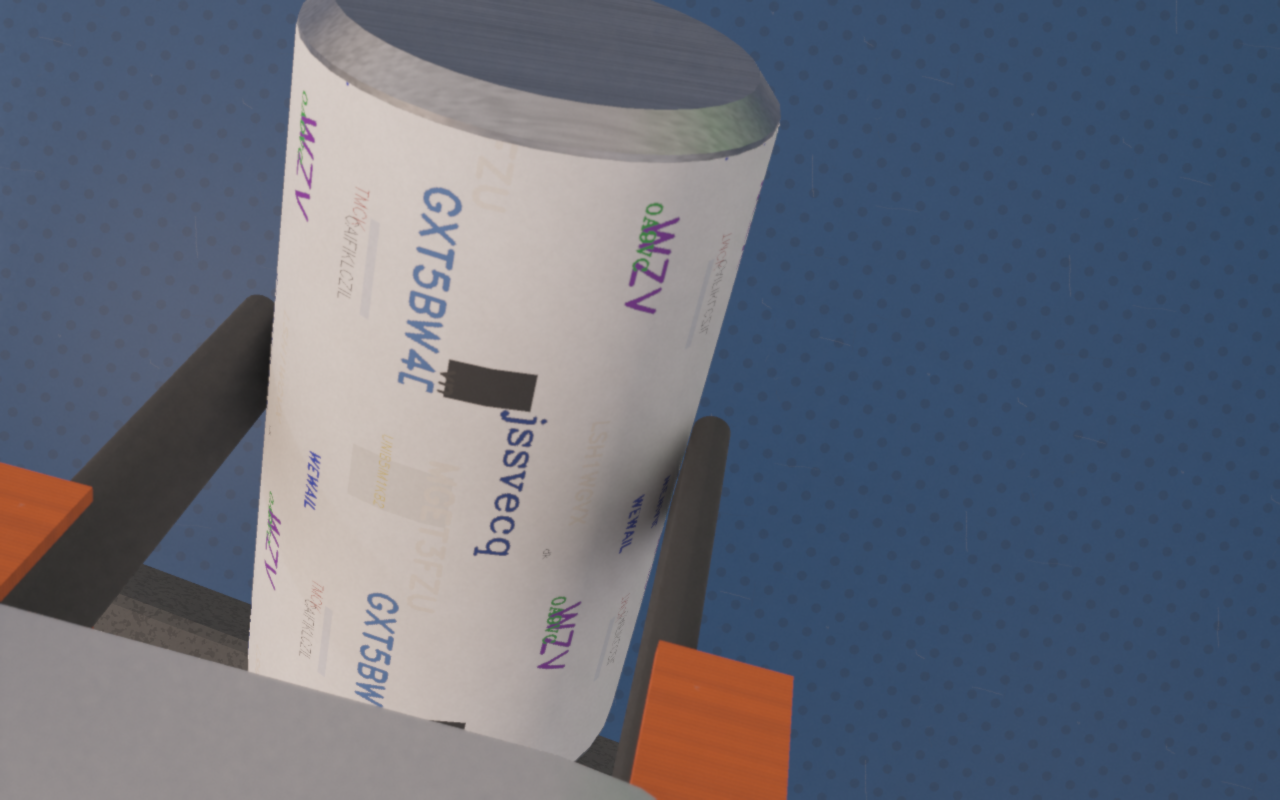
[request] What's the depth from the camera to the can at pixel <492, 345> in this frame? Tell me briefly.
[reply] I'd estimate 0.158 m.
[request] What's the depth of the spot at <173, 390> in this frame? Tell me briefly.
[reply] The spot at <173, 390> sits about 0.168 m away.
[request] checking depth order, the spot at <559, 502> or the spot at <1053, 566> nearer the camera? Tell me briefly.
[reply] the spot at <559, 502>
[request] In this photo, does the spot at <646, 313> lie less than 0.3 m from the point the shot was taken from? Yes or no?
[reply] yes
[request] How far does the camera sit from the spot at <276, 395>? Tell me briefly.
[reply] Close to 0.184 m.
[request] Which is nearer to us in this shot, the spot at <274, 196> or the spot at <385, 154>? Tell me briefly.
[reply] The closer one is the spot at <385, 154>.
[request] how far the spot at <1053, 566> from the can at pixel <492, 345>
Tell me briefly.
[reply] Straight line: 1.037 m.
